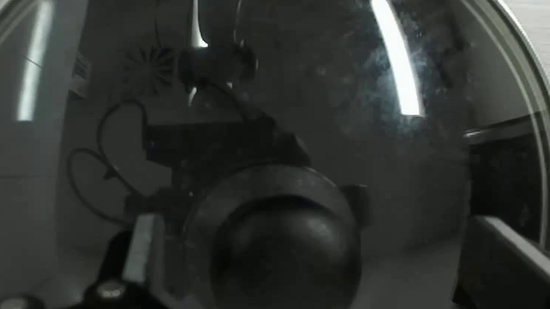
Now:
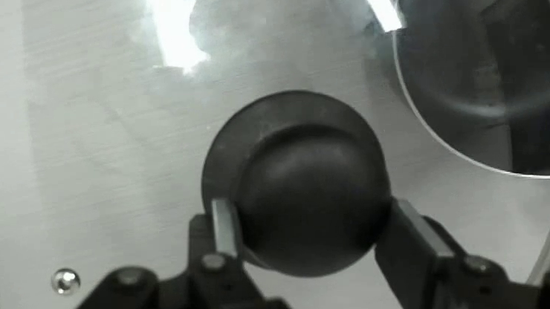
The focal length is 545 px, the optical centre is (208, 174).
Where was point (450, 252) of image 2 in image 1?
on the gripper
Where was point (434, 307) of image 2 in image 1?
on the gripper
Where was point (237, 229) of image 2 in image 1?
on the gripper
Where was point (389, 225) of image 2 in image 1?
on the gripper
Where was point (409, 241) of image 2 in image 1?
on the gripper
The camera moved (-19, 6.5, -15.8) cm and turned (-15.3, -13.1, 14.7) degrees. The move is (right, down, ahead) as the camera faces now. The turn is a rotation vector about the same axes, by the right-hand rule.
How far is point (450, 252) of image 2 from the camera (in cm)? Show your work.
Match in image 1: it moves with the camera, so can't triangulate
Estimated depth ≈ 13.4 cm
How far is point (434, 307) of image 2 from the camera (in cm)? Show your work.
Match in image 1: it moves with the camera, so can't triangulate
Estimated depth ≈ 13.5 cm
